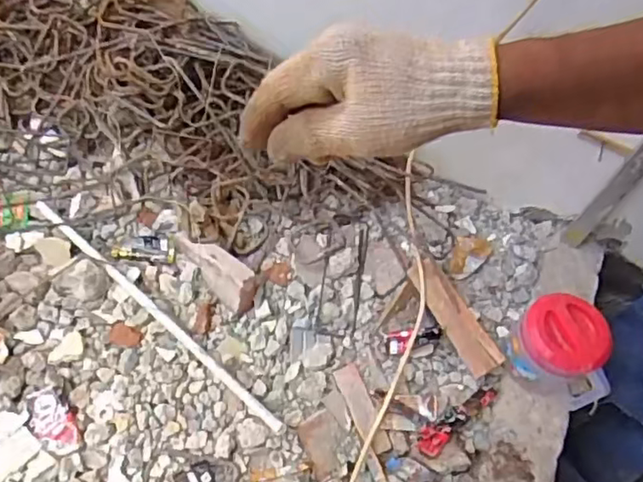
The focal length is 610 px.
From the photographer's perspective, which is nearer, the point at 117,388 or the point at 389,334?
the point at 117,388

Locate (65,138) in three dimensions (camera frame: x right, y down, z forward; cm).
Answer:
(-52.6, -21.1, 124.9)

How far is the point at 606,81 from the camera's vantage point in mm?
353

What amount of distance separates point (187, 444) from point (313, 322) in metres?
0.312

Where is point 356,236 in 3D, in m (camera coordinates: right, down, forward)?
(0.070, -0.008, 1.228)

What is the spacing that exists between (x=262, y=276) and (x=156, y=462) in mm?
384

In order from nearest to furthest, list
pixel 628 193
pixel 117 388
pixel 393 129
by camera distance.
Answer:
pixel 393 129, pixel 117 388, pixel 628 193

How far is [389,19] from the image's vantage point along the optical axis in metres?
1.135

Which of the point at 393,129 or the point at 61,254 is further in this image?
the point at 61,254

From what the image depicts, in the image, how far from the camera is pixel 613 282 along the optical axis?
1.408 m

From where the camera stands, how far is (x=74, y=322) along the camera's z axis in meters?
1.080

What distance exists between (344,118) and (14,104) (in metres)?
1.143

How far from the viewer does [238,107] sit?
118.3 cm

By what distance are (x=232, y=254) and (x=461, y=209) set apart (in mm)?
482

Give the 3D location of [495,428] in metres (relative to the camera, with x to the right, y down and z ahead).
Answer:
(0.305, 0.330, 1.071)

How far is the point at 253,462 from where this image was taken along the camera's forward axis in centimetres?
99.7

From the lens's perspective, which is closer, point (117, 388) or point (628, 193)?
point (117, 388)

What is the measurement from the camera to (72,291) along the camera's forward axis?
1.104m

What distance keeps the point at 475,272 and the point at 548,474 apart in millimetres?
391

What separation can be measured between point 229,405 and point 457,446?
0.393m

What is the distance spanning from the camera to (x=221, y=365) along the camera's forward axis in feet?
3.503

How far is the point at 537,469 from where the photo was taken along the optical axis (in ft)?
3.397

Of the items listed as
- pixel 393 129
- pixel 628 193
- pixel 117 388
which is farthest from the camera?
pixel 628 193
